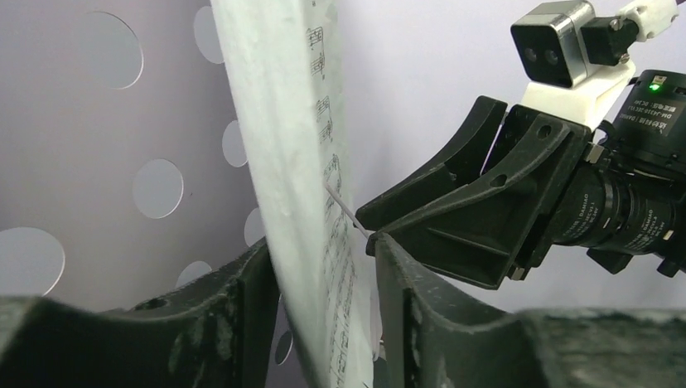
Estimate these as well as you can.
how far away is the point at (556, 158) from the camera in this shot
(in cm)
18.3 centimetres
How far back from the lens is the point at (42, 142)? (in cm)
9.4 centimetres
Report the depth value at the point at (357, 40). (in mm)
648 millimetres
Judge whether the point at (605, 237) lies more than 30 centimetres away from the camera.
no
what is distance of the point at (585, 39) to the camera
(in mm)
189 millimetres
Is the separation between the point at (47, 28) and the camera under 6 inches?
yes
